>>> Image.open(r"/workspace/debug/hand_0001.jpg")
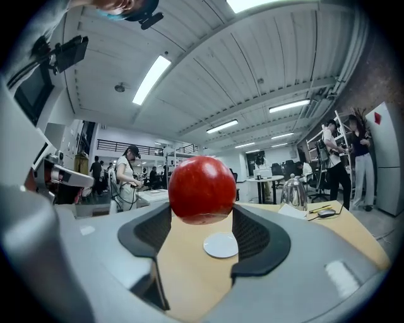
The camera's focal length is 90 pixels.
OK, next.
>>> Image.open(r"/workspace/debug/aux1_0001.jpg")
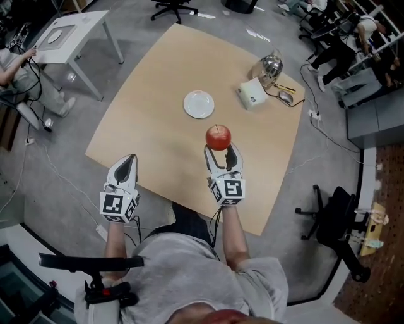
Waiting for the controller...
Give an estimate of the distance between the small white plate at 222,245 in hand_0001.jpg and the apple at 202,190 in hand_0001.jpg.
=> approx. 0.38m
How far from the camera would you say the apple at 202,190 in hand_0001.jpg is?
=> approx. 0.07m
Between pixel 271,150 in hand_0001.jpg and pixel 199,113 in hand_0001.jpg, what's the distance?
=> approx. 4.22m
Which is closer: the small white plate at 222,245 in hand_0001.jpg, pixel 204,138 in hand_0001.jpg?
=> the small white plate at 222,245 in hand_0001.jpg
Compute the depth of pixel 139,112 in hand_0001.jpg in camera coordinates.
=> approx. 2.15m
